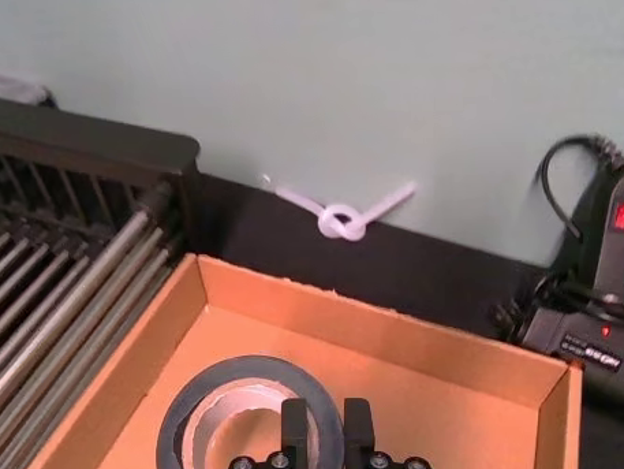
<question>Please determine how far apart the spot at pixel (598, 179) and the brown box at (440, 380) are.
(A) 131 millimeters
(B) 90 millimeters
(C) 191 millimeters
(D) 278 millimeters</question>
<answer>A</answer>
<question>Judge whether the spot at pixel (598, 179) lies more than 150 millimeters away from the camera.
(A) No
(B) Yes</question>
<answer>B</answer>
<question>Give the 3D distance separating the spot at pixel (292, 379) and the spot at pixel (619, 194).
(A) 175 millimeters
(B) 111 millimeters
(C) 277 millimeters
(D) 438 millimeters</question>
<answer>A</answer>
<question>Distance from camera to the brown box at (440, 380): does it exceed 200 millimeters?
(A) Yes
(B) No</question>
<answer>A</answer>
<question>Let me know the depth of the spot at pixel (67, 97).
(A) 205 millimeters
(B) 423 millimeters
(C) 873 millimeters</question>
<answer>B</answer>
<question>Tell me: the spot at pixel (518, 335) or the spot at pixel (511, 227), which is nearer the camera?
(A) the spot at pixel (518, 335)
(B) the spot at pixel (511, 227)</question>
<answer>A</answer>
